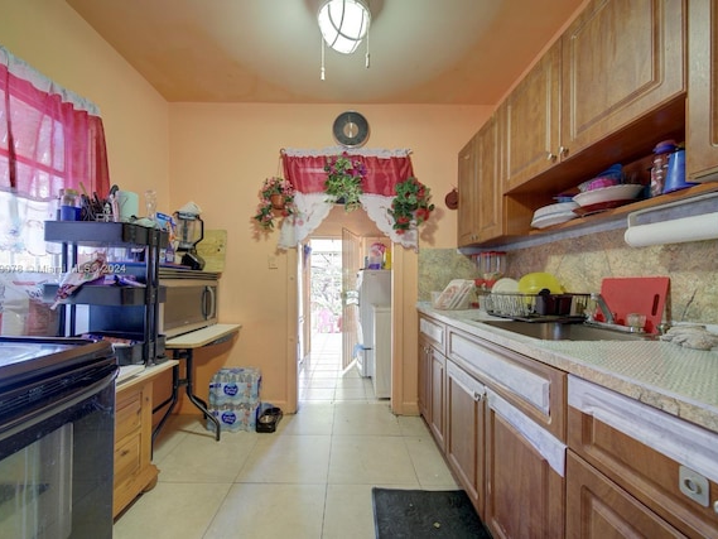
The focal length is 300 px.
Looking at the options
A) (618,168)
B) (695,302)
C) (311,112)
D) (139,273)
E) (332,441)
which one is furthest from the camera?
(311,112)

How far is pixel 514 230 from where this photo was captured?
67.8 inches

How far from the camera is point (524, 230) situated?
5.68 feet

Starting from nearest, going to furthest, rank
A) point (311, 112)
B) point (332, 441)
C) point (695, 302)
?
1. point (695, 302)
2. point (332, 441)
3. point (311, 112)

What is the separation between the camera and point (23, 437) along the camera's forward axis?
2.02 ft

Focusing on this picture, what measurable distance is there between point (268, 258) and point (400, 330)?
4.03ft

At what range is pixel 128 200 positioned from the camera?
1.55 m

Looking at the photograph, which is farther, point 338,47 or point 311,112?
point 311,112

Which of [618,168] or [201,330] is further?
[201,330]

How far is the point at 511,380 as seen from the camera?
104 cm

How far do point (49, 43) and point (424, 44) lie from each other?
1.94 metres

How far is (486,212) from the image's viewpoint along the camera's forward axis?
6.22 ft

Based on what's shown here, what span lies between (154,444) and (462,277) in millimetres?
2465

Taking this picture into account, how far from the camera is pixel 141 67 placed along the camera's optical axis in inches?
81.9

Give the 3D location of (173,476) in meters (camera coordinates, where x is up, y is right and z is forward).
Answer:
(-1.15, -1.02, 1.71)

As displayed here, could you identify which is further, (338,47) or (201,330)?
(201,330)

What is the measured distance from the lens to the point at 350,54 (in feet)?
6.18

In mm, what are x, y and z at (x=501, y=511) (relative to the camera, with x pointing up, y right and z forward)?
(-886, 527, 1083)

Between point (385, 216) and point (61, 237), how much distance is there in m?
1.85

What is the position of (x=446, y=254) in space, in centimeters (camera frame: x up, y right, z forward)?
(13, 73, 244)

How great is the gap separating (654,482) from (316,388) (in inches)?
109

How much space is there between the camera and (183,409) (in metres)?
2.45

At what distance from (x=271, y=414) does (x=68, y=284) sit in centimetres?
149
